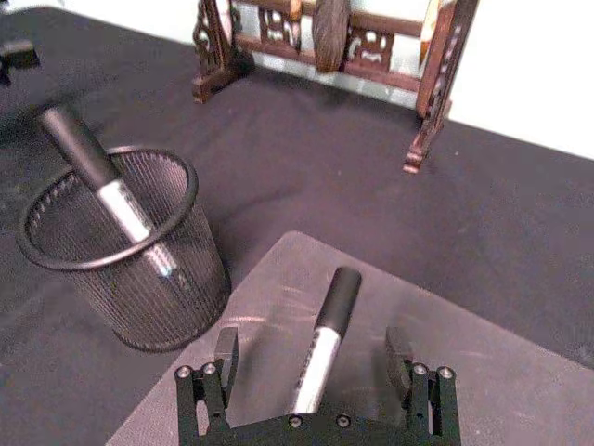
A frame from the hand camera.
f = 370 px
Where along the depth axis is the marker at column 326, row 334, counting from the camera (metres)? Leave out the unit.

0.213

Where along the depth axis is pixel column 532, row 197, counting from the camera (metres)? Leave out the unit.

0.300

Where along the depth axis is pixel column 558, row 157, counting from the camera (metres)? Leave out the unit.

0.331

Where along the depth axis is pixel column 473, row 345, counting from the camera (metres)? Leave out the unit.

0.221

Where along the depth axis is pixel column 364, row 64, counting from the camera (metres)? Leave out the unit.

0.336

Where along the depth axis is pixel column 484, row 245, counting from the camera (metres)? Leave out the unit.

0.270

